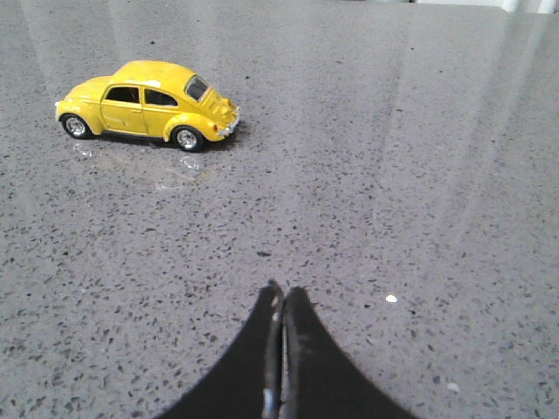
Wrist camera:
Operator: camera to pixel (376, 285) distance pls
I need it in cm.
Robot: Roughly 18.0 cm
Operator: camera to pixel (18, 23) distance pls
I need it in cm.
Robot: Roughly 44.4 cm
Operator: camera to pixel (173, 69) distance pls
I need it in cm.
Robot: Roughly 25.8 cm
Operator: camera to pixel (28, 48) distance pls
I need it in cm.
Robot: Roughly 38.7 cm
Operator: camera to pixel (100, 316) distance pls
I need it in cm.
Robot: Roughly 16.2 cm
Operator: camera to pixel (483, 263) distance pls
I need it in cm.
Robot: Roughly 19.3 cm
